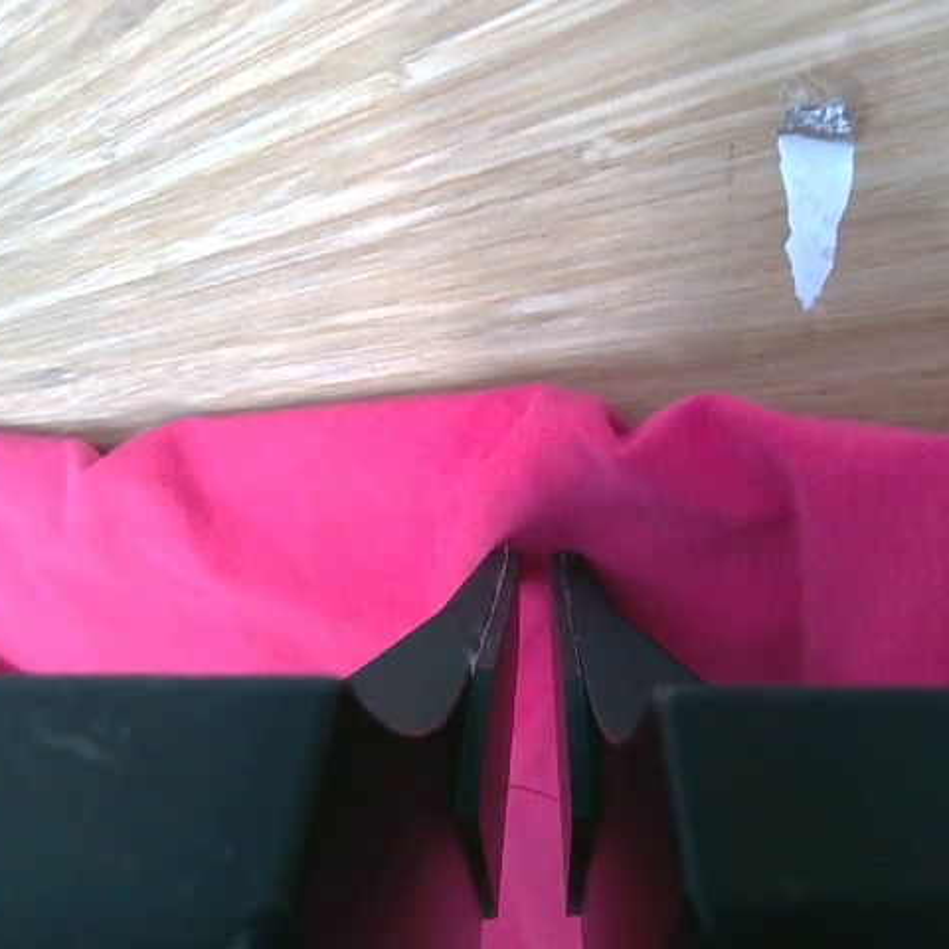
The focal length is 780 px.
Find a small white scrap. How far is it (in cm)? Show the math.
Location: (815, 137)
Edge pixels: (816, 105), (816, 301)
Apparent size = 301 - 105 = 196 px
Real size ≈ 2.6 cm
Distance = focal length · real size / apparent size = 780 · 2.6 / 196 = 10.3 cm
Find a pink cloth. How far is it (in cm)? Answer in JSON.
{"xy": [785, 548], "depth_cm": 12.4}
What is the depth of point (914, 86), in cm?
9.8
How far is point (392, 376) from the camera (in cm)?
16.2
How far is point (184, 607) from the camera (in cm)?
22.9
